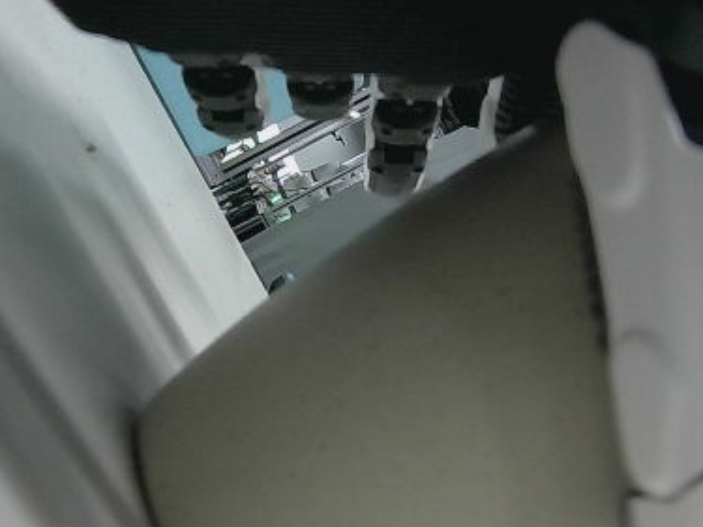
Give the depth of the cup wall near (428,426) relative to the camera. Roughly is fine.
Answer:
About 11 cm
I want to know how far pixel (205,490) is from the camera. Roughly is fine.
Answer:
About 12 cm
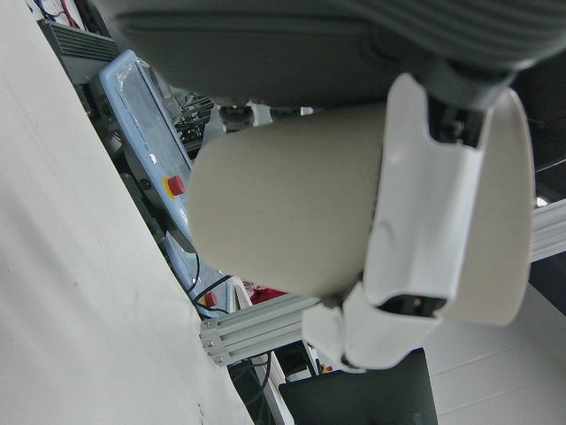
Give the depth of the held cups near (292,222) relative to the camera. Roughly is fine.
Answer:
About 11 cm
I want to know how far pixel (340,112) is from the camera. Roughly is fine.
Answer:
About 11 cm
